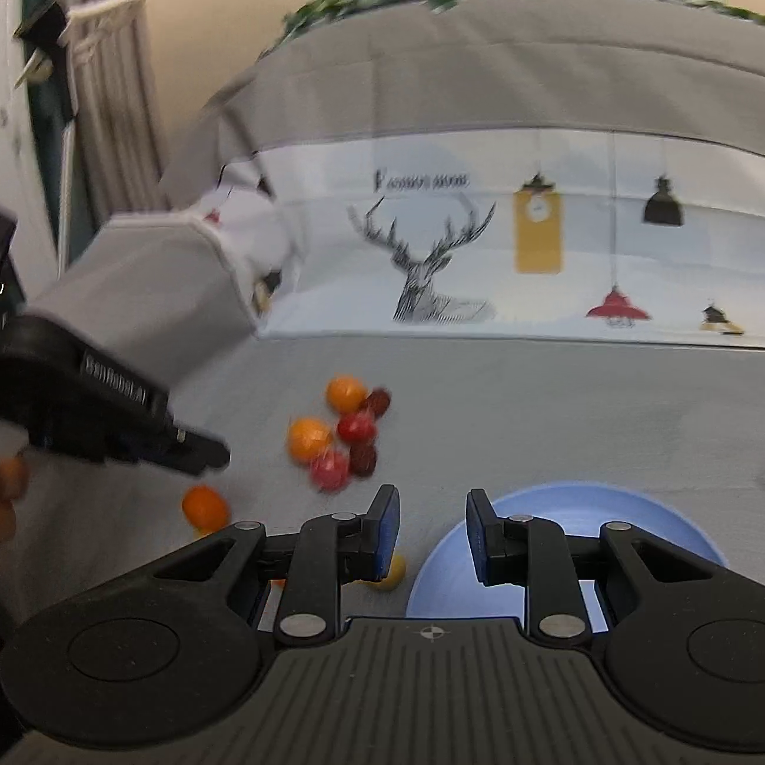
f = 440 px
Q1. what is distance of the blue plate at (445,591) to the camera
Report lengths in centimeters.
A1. 24.9 cm

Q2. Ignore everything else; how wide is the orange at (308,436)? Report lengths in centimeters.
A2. 3.7 cm

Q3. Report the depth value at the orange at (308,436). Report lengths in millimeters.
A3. 339 mm

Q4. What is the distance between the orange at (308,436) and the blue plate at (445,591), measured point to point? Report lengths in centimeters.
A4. 16.4 cm

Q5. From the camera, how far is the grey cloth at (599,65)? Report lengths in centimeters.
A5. 41.4 cm

